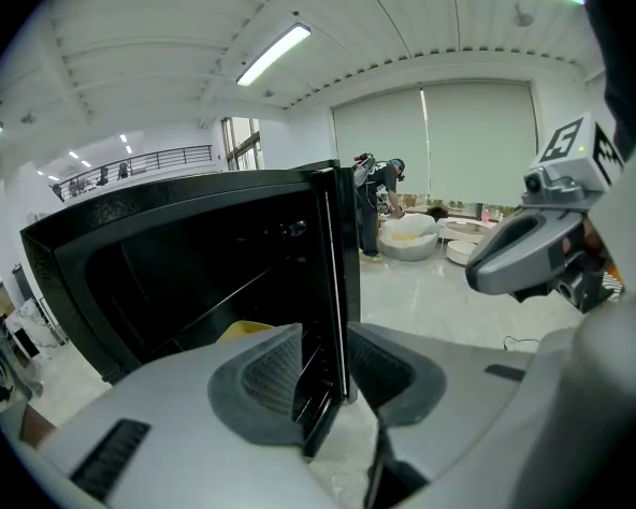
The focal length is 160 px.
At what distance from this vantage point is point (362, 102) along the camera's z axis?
2205 millimetres

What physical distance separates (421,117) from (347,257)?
3.052 metres

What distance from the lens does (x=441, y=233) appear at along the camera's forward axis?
6.227 feet

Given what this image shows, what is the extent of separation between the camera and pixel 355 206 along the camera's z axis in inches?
12.14

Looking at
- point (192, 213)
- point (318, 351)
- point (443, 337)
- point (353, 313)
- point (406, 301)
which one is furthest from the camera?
point (406, 301)

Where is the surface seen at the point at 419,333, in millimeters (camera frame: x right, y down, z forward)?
(758, 601, 1044)

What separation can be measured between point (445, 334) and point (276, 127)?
16.085ft

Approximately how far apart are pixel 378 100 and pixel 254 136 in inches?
153.41

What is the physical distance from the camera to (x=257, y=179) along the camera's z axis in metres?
0.166

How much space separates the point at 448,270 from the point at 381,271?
32.99 inches

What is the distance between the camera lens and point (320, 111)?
102.20 inches

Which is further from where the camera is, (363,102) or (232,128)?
(232,128)

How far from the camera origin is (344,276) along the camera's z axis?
0.352 meters

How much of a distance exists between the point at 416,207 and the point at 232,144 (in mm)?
6709

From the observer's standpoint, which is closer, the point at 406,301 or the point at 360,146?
the point at 406,301

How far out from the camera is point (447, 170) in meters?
1.967

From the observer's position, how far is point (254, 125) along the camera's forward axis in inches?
161.94

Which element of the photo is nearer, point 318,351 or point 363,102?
point 318,351

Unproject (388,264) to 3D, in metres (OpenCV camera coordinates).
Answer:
(0.904, 0.136, 1.994)

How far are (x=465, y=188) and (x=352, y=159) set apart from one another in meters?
2.066

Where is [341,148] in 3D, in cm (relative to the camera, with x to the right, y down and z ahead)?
(46.4, -212.2, 287.3)

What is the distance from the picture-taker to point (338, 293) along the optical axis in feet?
1.255

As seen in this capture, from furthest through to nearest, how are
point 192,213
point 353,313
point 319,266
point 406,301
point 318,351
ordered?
point 406,301
point 318,351
point 353,313
point 319,266
point 192,213
